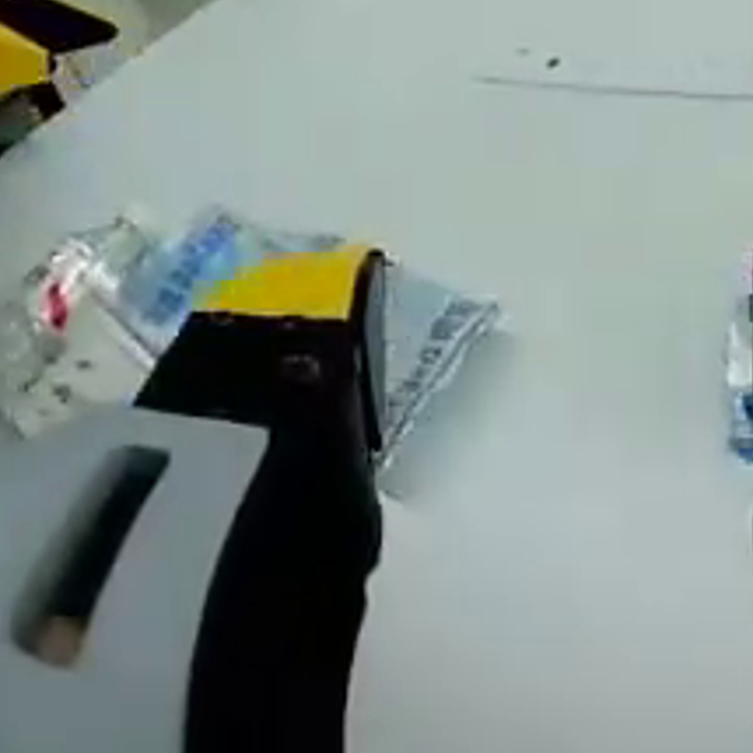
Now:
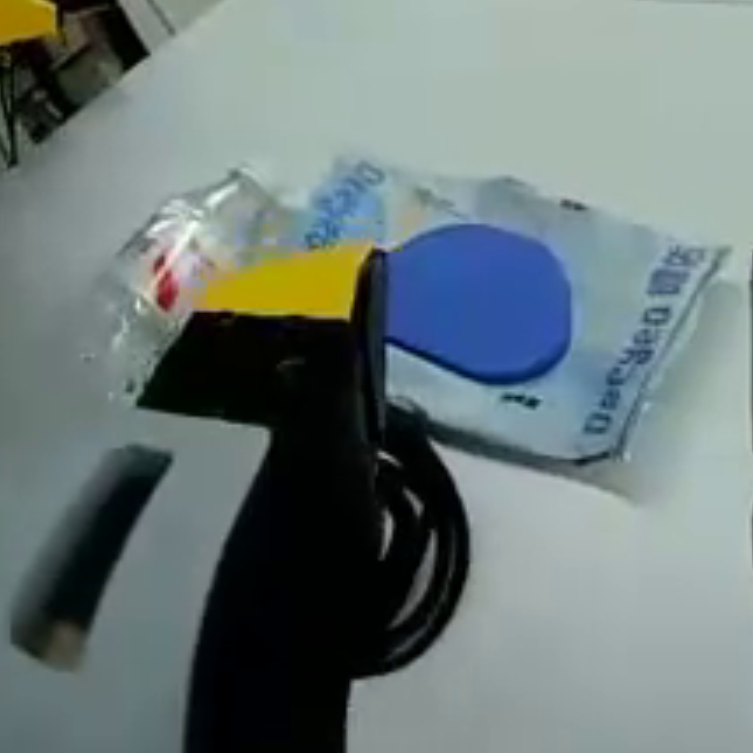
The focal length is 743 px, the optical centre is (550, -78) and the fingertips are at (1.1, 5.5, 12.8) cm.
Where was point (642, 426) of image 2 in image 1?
[405, 442]
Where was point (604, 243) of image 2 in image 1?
[403, 293]
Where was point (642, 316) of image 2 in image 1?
[419, 355]
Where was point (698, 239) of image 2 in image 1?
[473, 295]
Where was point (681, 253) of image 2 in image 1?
[458, 306]
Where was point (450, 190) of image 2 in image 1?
[290, 242]
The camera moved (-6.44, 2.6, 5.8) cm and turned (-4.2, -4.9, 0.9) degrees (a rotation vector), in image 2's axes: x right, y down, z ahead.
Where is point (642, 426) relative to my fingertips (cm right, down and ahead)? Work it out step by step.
Match in image 1: (405, 442)
Lens distortion: too large to triangulate
Depth ~ 22.1 cm
Right of the camera ~ 3.3 cm
Down from the camera ~ 18.2 cm
Offset = (right, down, depth) - fingertips = (3.3, 18.2, 22.1) - (1.1, 5.5, 12.8) = (2.2, 12.7, 9.3) cm
Would closing now pinch that exact spot? no
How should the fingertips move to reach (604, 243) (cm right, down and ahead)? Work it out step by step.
Match in image 1: (403, 293)
Lens distortion: too large to triangulate
Depth ~ 29.7 cm
Right of the camera ~ 2.3 cm
Down from the camera ~ 13.8 cm
Offset = (right, down, depth) - fingertips = (2.3, 13.8, 29.7) - (1.1, 5.5, 12.8) = (1.2, 8.3, 16.9) cm
Would closing now pinch that exact spot? no
